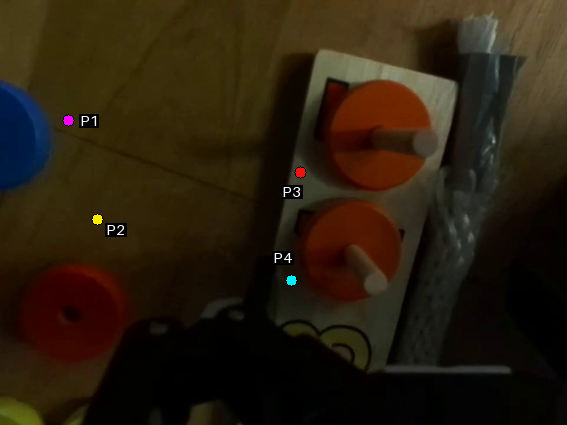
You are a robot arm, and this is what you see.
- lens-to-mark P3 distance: 6.3 inches
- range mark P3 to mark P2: 3.2 inches
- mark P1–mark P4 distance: 4.0 inches
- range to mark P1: 6.5 inches
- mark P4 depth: 6.6 inches
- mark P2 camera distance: 6.8 inches
